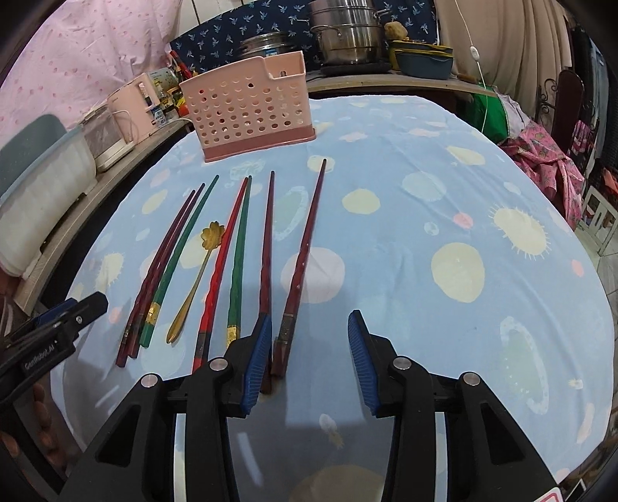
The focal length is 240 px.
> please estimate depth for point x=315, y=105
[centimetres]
~47.1 centimetres.
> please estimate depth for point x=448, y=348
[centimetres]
~11.5 centimetres.
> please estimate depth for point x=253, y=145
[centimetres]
~32.6 centimetres.
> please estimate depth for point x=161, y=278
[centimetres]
~19.6 centimetres.
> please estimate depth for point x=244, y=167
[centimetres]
~29.7 centimetres.
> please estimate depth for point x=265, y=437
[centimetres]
~10.0 centimetres.
